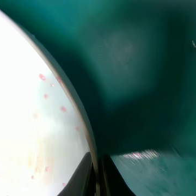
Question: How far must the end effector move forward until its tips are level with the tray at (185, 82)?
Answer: 0.5 cm

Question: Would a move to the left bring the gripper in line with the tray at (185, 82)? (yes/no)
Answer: No

